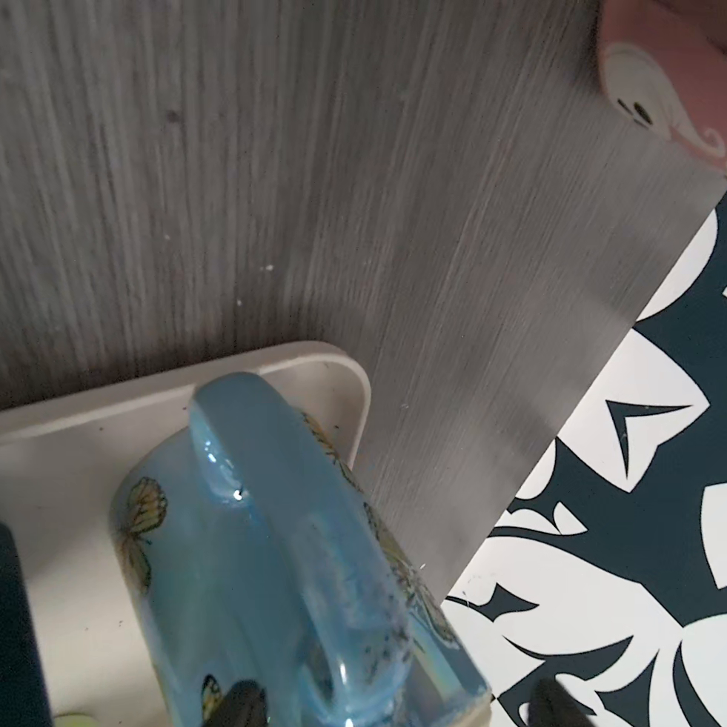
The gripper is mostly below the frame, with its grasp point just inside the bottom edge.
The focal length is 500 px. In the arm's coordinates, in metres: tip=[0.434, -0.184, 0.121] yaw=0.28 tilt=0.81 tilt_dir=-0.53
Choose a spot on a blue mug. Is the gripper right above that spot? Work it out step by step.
Blue mug: pixel (366, 650)
Going straight down, the gripper lands at: (359, 667)
Offset right in the picture: about 0.002 m
Offset up in the picture: about 0.004 m
Picture right, in the arm's axes = (cos(yaw), sin(yaw)) = (cos(0.28), sin(0.28)) = (0.961, 0.276)
Picture up, in the arm's axes = (-sin(yaw), cos(yaw)) = (-0.276, 0.961)
Move = offset right * picture right + offset up * picture up = 0.002 * (0.961, 0.276) + 0.004 * (-0.276, 0.961) = (0.001, 0.004) m
Target = tip + move = (0.434, -0.184) + (0.001, 0.004) = (0.435, -0.180) m
Length of the move = sqrt(0.001^2 + 0.004^2) = 0.004 m
Lined up (within 0.02 m)? 0.004 < 0.02, so yes
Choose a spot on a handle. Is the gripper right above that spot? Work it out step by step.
Handle: pixel (267, 470)
Going straight down, the gripper lands at: (359, 667)
Offset right in the picture: about 0.004 m
Offset up in the picture: about 0.011 m
Picture right, in the arm's axes = (cos(yaw), sin(yaw)) = (cos(0.28), sin(0.28)) = (0.961, 0.276)
Picture up, in the arm's axes = (-sin(yaw), cos(yaw)) = (-0.276, 0.961)
Move = offset right * picture right + offset up * picture up = 0.004 * (0.961, 0.276) + 0.011 * (-0.276, 0.961) = (0.001, 0.012) m
Target = tip + move = (0.434, -0.184) + (0.001, 0.012) = (0.435, -0.172) m
Length of the move = sqrt(0.001^2 + 0.012^2) = 0.012 m
Lined up (within 0.02 m)? 0.012 < 0.02, so yes
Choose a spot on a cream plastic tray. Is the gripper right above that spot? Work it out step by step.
Cream plastic tray: pixel (35, 465)
Going straight down, the gripper lands at: (359, 667)
Offset right in the picture: about -0.045 m
Offset up in the picture: about -0.015 m, after correcting for the viewing angle (in raw pixels, the point is above the landing spot)
Picture right, in the arm's axes = (cos(yaw), sin(yaw)) = (cos(0.28), sin(0.28)) = (0.961, 0.276)
Picture up, in the arm's axes = (-sin(yaw), cos(yaw)) = (-0.276, 0.961)
Move = offset right * picture right + offset up * picture up = -0.045 * (0.961, 0.276) + (-0.015) * (-0.276, 0.961) = (-0.039, -0.027) m
Target = tip + move = (0.434, -0.184) + (-0.039, -0.027) = (0.395, -0.211) m
Length of the move = sqrt((-0.039)^2 + (-0.027)^2) = 0.047 m
Lined up (within 0.02 m)? 0.047 >= 0.02, so no
